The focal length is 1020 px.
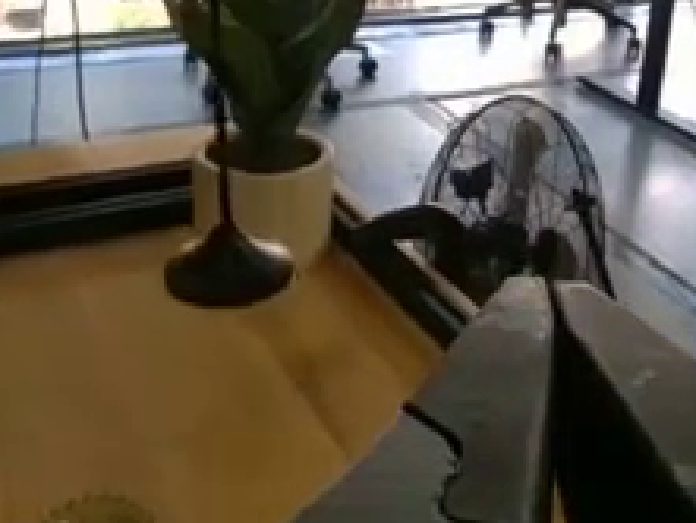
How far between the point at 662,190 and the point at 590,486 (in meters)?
2.986

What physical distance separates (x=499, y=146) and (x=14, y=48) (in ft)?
7.676

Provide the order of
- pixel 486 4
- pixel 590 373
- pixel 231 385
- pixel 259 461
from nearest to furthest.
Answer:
pixel 590 373 < pixel 259 461 < pixel 231 385 < pixel 486 4

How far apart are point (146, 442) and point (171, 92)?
2.938 meters

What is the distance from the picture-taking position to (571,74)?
12.305ft

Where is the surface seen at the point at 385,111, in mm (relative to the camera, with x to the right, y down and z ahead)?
(130, -493, 3344)

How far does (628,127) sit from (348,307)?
288.1 cm

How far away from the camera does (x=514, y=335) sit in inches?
3.51

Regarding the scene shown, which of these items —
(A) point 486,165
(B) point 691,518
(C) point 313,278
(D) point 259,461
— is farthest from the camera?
(A) point 486,165

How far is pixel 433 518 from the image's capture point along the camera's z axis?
6.1cm

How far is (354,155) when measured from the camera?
300.0 cm

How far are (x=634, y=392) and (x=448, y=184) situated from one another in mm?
1748

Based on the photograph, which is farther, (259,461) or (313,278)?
(313,278)

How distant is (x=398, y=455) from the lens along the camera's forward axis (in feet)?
0.228

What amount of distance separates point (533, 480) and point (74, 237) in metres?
0.706

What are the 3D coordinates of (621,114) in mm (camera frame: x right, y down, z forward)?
(963, -509, 3466)

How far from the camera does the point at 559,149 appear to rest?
190.7 cm

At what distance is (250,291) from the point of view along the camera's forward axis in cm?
67.8

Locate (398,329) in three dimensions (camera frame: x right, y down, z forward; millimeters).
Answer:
(33, 41, 648)

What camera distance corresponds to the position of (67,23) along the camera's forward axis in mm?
3632

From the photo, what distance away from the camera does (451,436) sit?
0.234ft

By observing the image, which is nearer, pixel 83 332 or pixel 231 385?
pixel 231 385

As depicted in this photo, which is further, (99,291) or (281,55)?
(99,291)
